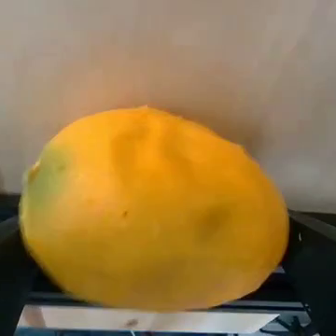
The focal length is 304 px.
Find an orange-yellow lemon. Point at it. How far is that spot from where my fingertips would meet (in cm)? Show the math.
Where the fingertips would meet: pixel (162, 223), depth ≈ 11.0 cm
Orange-yellow lemon: pixel (151, 210), depth ≈ 7.2 cm
Ahead = object depth − fingertip depth = 7.2 − 11.0 = -3.8 cm
Right of the fingertips ≈ -0.6 cm
Down from the fingertips ≈ -1.0 cm
Total distance = √(ahead² + right² + down²) = √((-3.8)² + (-0.6)² + (-1.0)²) = 4.0 cm
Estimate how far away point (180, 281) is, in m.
0.078
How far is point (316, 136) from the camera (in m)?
0.108
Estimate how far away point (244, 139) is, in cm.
10.8
